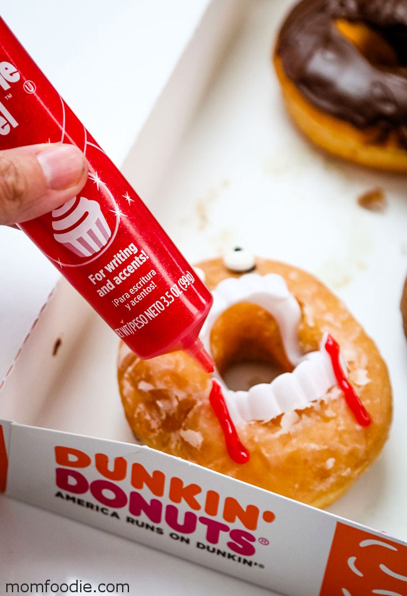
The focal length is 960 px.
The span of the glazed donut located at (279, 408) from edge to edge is 92 mm.
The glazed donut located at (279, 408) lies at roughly 316 mm from the camera.
